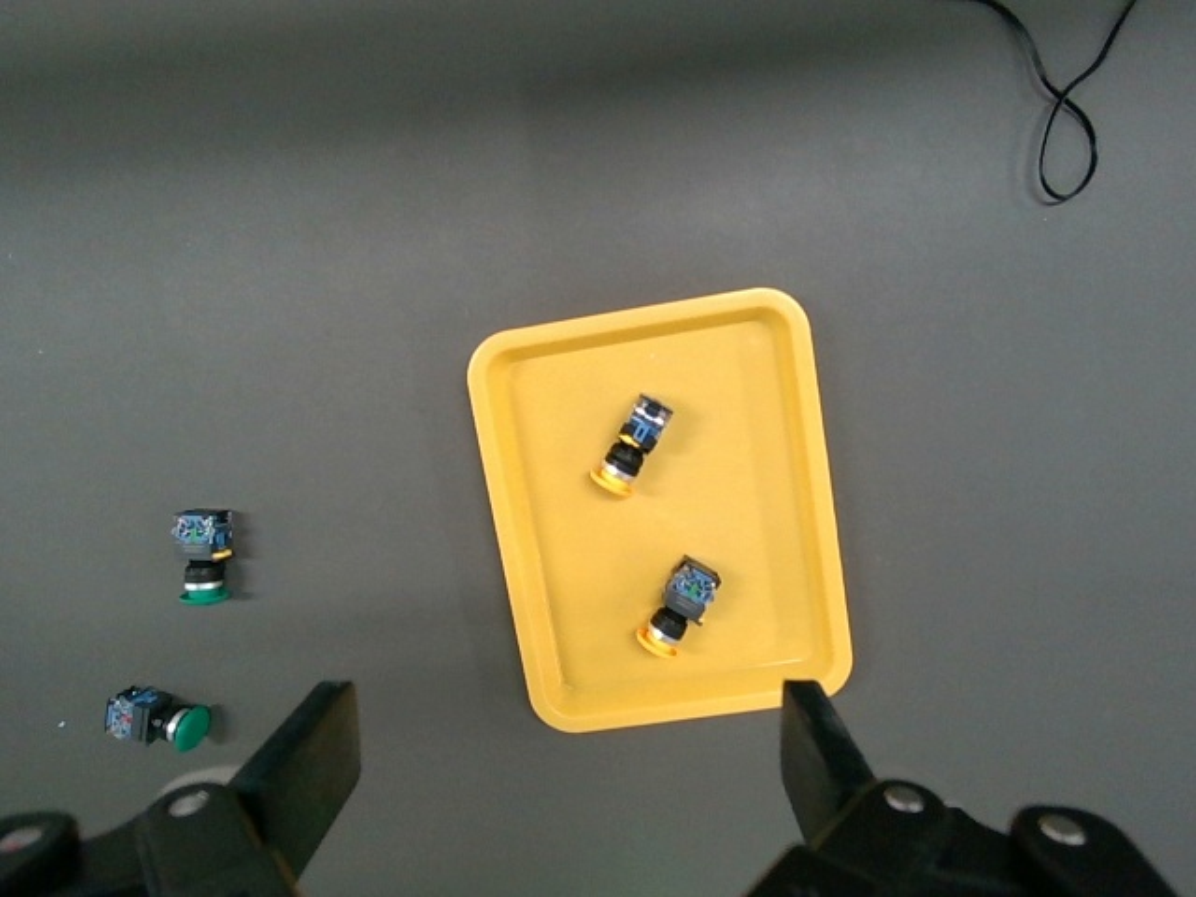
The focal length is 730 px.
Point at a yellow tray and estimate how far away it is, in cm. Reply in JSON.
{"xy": [733, 486], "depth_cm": 59.0}
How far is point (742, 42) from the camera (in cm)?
54.5
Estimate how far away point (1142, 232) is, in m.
0.543
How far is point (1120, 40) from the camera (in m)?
0.526
